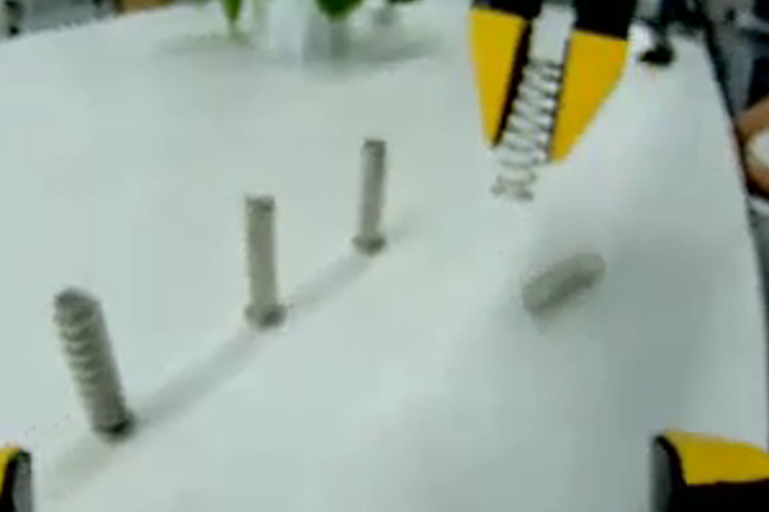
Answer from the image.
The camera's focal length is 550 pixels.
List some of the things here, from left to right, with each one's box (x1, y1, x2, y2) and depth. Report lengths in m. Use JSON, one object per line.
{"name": "gray metal cylinder", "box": [54, 288, 131, 435], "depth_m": 0.144}
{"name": "gray metal cylinder", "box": [244, 196, 285, 327], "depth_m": 0.225}
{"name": "gray metal cylinder", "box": [352, 139, 386, 255], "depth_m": 0.283}

